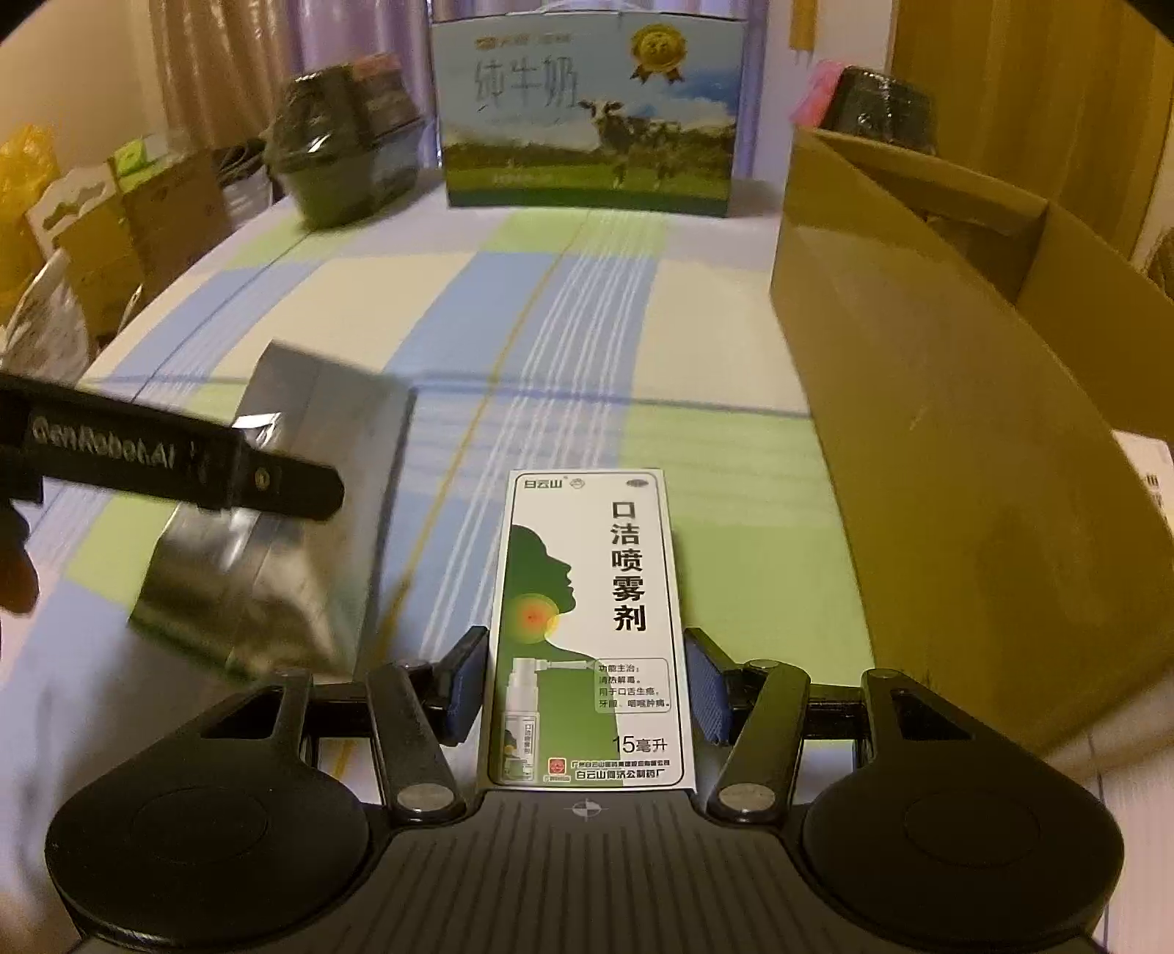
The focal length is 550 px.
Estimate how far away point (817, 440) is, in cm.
26.0
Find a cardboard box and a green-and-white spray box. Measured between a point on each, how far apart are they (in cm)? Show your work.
Cardboard box: pixel (968, 382), depth ≈ 12.0 cm
Green-and-white spray box: pixel (585, 687), depth ≈ 11.6 cm
Difference in the image plane ≈ 12.7 cm
Depth difference = 12.0 - 11.6 = 0.4 cm
Distance = √(difference in the image plane² + depth difference²) = √(12.7² + 0.4²) = 12.7 cm
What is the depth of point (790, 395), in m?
0.282
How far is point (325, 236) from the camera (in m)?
0.457
